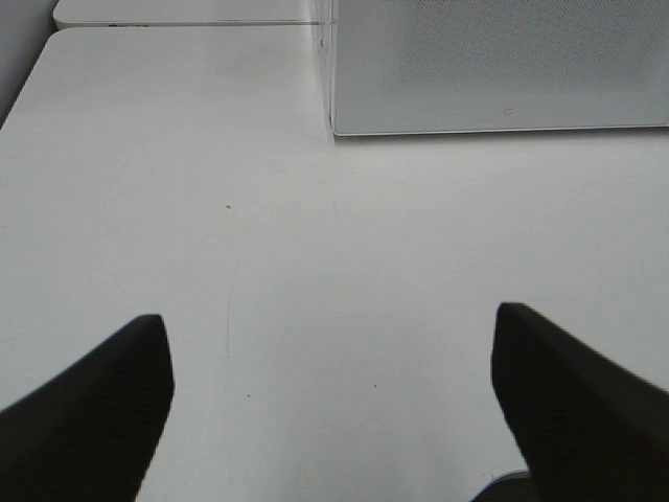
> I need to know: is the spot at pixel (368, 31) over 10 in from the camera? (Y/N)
Y.
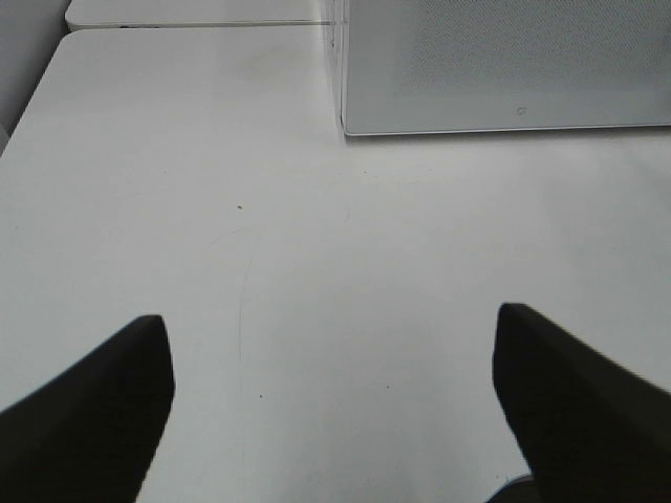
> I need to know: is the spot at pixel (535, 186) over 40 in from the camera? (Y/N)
N.
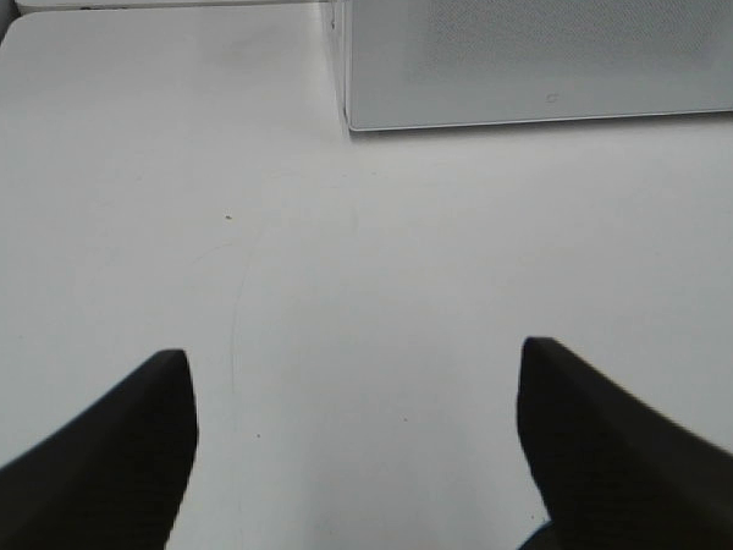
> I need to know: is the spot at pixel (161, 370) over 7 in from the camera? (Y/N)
N.
